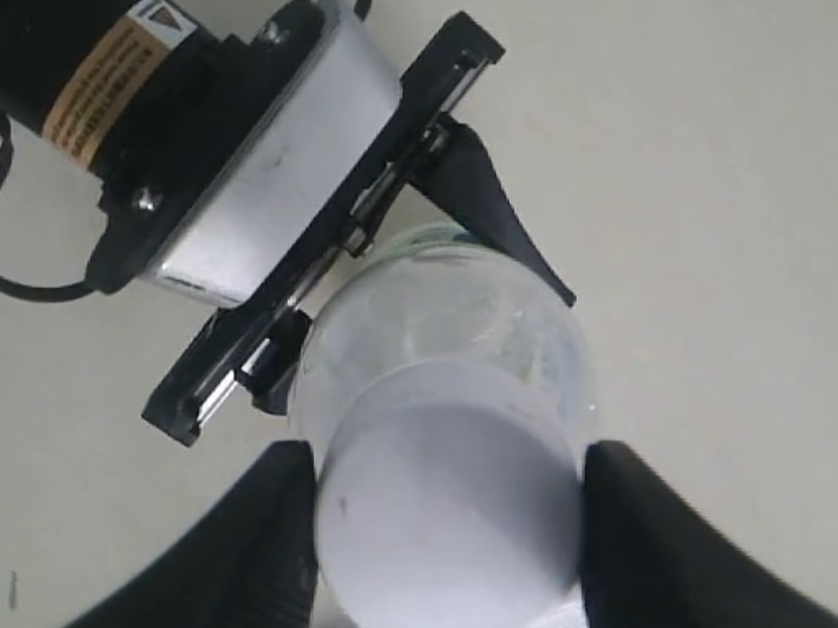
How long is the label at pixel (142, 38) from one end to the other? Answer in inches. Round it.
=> My estimate is 2 inches.
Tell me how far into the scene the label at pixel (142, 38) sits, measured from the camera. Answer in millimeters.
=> Maybe 224 millimeters.
